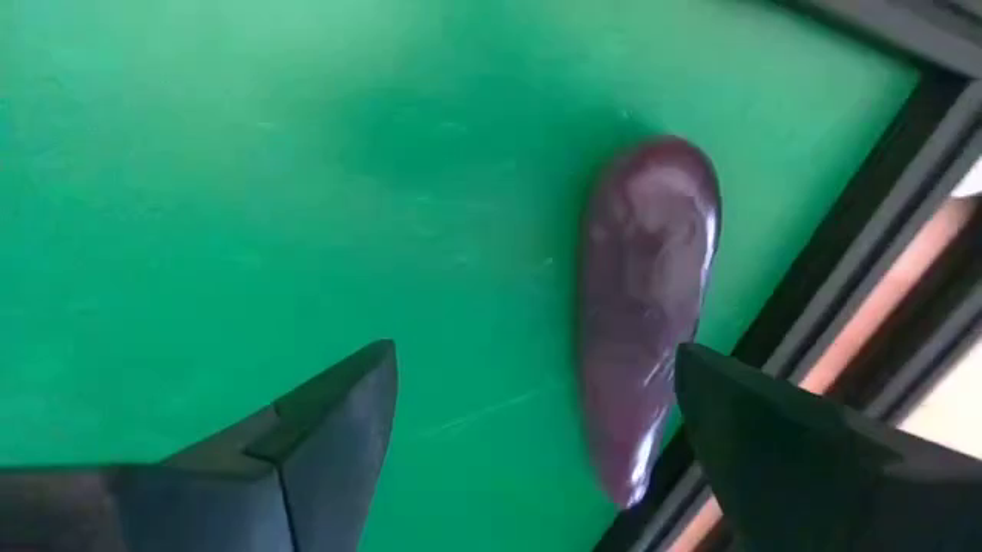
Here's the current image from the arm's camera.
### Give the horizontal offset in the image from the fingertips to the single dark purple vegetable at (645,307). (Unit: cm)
For the single dark purple vegetable at (645,307): 3.7 cm to the right.

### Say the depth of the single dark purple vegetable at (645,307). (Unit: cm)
The single dark purple vegetable at (645,307) sits about 15.7 cm away.

